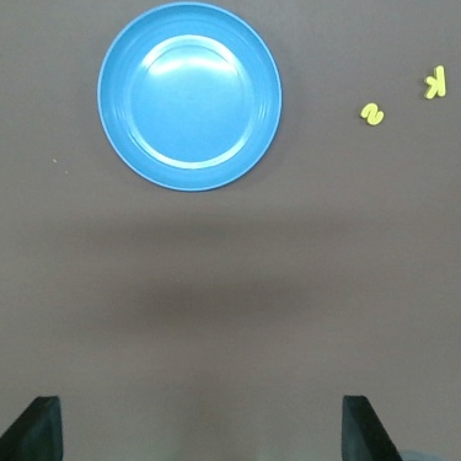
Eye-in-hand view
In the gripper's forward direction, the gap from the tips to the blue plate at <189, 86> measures thirty-eight centimetres.
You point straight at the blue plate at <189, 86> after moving four centimetres to the left and eighteen centimetres up.
